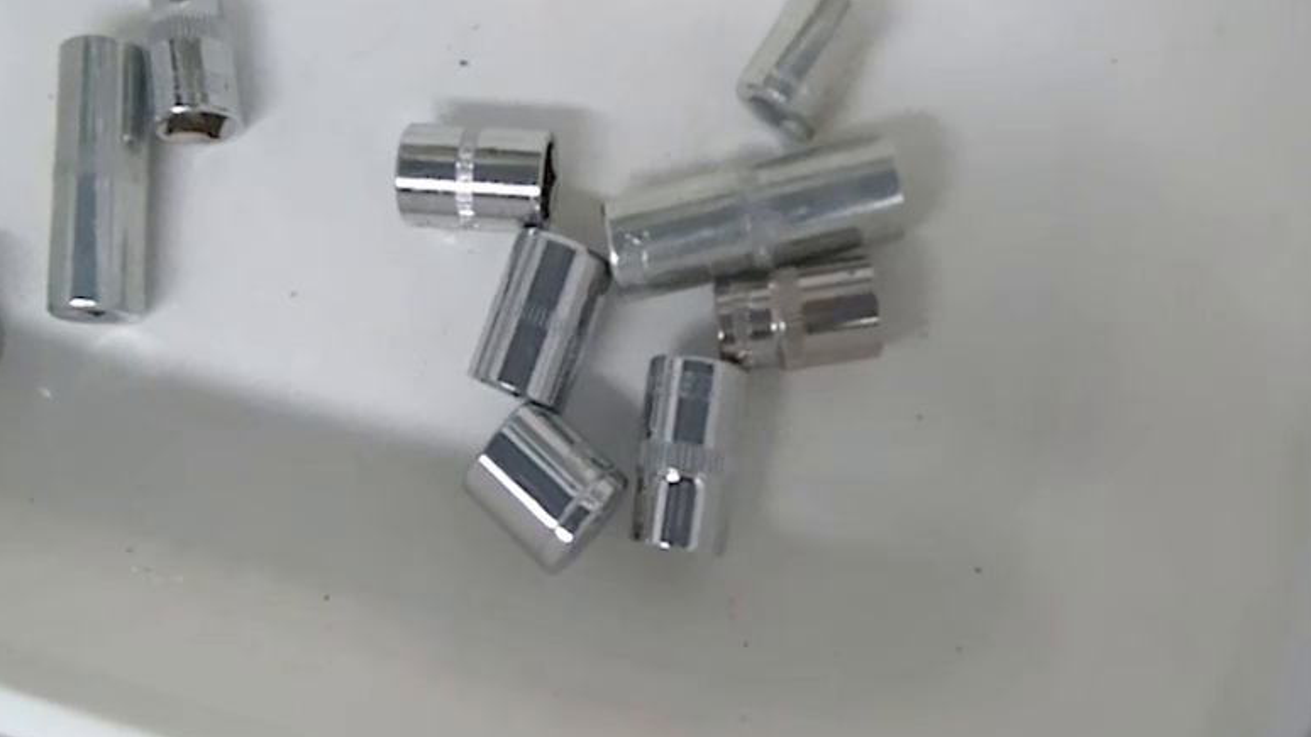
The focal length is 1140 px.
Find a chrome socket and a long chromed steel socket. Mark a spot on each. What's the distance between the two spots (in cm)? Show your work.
Chrome socket: pixel (559, 278), depth ≈ 18.9 cm
Long chromed steel socket: pixel (818, 200), depth ≈ 18.4 cm
Gap in the image plane ≈ 4.3 cm
Depth gap = 18.9 − 18.4 = 0.5 cm
Straight-line distance = √(gap in the image plane² + depth gap²) = √(4.3² + 0.5²) = 4.3 cm
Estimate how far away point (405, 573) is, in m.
0.201
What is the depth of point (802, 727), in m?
0.184
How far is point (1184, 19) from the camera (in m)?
0.178
